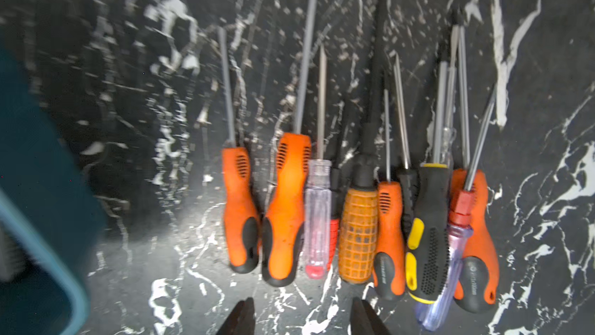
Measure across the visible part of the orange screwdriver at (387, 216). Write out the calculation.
True span ≈ 13.9 cm
Edge pixels: (385, 90), (389, 300)
Span in the image = √((389 - 385)² + (300 - 90)²) = 210 px
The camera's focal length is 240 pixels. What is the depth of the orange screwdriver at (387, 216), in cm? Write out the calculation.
Depth = focal length · true span / span in the image = 240 · 13.9 / 210 = 15.9 cm
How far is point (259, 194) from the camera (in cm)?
18.2
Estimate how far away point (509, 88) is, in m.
0.17
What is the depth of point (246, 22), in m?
0.15
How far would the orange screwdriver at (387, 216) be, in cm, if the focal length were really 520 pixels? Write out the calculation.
Depth = focal length · true span / span in the image = 520 · 13.9 / 210 = 34.4 cm
